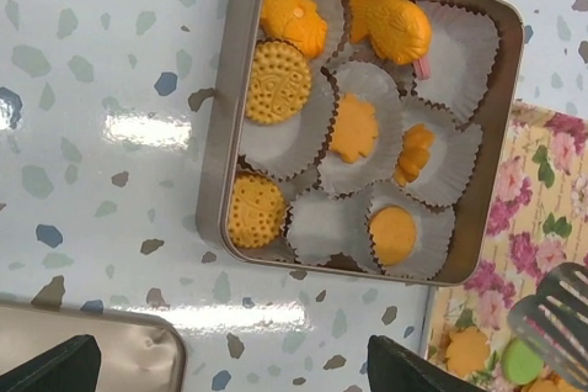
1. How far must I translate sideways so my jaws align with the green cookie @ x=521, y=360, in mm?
It comes to 237 mm to the right.
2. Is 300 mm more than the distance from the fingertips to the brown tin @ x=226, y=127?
yes
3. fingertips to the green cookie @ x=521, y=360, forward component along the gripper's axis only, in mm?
The green cookie @ x=521, y=360 is 131 mm ahead.
